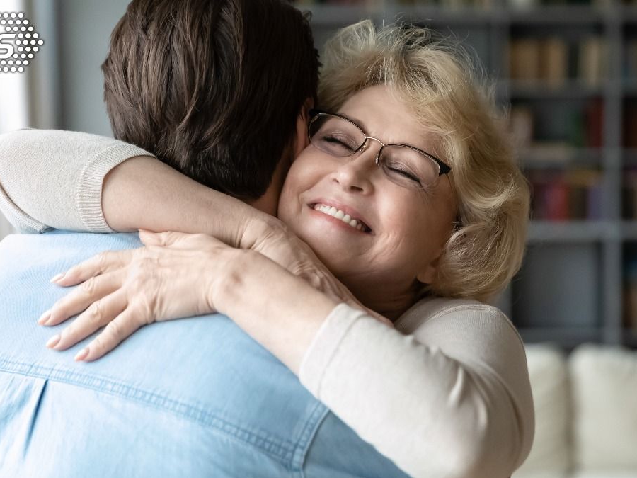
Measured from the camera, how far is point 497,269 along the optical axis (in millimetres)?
1446

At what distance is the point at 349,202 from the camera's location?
4.28ft

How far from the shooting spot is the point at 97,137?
117cm

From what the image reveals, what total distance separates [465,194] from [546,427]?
2496 millimetres

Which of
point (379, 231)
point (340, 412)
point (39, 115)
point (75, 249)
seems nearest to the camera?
point (340, 412)

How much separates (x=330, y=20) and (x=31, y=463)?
15.9ft

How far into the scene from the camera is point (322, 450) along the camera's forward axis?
0.93 meters

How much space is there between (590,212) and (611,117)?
0.61 meters

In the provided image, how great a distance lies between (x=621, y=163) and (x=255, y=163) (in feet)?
16.4

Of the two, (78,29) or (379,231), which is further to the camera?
(78,29)

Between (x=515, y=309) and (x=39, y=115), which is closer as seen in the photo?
(x=39, y=115)

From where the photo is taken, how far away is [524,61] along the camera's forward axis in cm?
568

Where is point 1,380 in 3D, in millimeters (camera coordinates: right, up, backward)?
(-359, -160, -1010)

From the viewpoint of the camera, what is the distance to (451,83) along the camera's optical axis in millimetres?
1429

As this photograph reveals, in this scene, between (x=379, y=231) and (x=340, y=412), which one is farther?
(x=379, y=231)

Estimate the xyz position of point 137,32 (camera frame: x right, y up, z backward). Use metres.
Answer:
(-0.23, 0.26, -1.12)

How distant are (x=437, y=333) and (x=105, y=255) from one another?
42 cm

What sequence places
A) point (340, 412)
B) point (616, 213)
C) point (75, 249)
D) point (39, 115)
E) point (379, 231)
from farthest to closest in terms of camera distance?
point (616, 213) → point (39, 115) → point (379, 231) → point (75, 249) → point (340, 412)

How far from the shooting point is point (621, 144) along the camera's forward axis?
226 inches

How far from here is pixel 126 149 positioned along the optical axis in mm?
1126

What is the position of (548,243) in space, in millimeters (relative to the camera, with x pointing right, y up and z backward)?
(1553, -29, -6016)

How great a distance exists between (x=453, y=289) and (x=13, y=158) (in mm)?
698

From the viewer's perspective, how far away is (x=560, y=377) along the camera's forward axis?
3.70 meters
